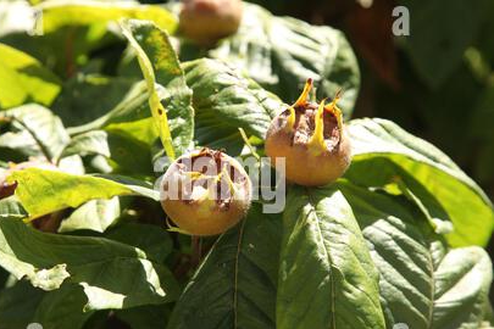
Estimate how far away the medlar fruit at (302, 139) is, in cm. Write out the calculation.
Edge pixels: (308, 78), (308, 186)
Real size ≈ 4.2 cm
Size in the image = 186 - 78 = 108 px
Focal length ≈ 1570 px
Distance = focal length * real size / size in the image = 1570 * 4.2 / 108 = 61.1 cm
